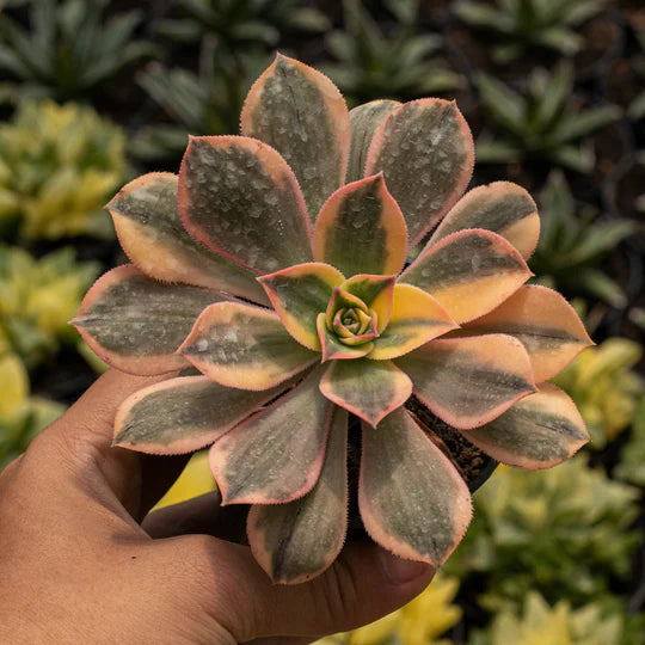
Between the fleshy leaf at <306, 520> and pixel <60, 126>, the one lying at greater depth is pixel <60, 126>.
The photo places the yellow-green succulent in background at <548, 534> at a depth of 579 mm.
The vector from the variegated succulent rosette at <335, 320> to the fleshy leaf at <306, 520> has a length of 53 mm.
